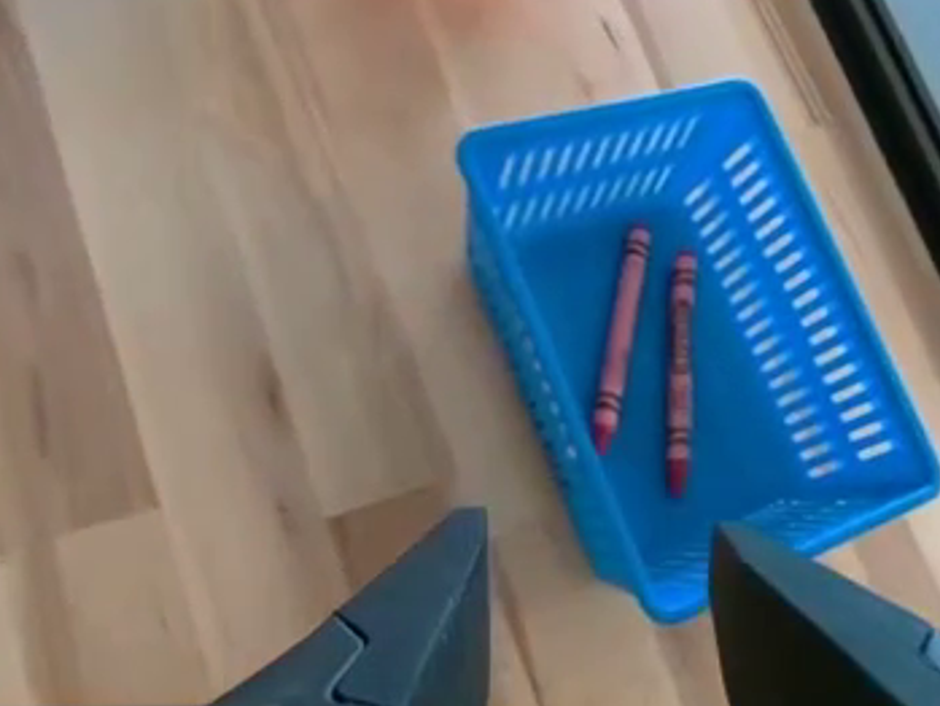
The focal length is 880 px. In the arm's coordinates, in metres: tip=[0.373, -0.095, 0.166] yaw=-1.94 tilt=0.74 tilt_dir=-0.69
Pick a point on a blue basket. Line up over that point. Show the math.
Blue basket: at (814, 464)
Spot straight below the gripper: (421, 641)
Offset right in the picture ~ 0.135 m
Offset up in the picture ~ 0.063 m
Picture right, in the arm's axes = (cos(yaw), sin(yaw)) = (cos(-1.94), sin(-1.94)) = (-0.361, -0.933)
Picture up, in the arm's axes = (-sin(yaw), cos(yaw)) = (0.933, -0.361)
Move = offset right * picture right + offset up * picture up = 0.135 * (-0.361, -0.933) + 0.063 * (0.933, -0.361) = (0.010, -0.149) m
Goal = tip + move = (0.373, -0.095) + (0.010, -0.149) = (0.383, -0.244) m
Distance to move = sqrt(0.010**2 + (-0.149)**2) = 0.149 m
Lined up before the move (within 0.02 m)? 0.149 >= 0.02, so no
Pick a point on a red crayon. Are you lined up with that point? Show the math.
Red crayon: at (623, 316)
Spot straight below the gripper: (421, 641)
Offset right in the picture ~ 0.064 m
Offset up in the picture ~ 0.112 m
Picture right, in the arm's axes = (cos(yaw), sin(yaw)) = (cos(-1.94), sin(-1.94)) = (-0.361, -0.933)
Picture up, in the arm's axes = (-sin(yaw), cos(yaw)) = (0.933, -0.361)
Move = offset right * picture right + offset up * picture up = 0.064 * (-0.361, -0.933) + 0.112 * (0.933, -0.361) = (0.081, -0.100) m
Goal = tip + move = (0.373, -0.095) + (0.081, -0.100) = (0.454, -0.195) m
Distance to move = sqrt(0.081**2 + (-0.100)**2) = 0.129 m
Lined up (within 0.02 m)? 0.129 >= 0.02, so no
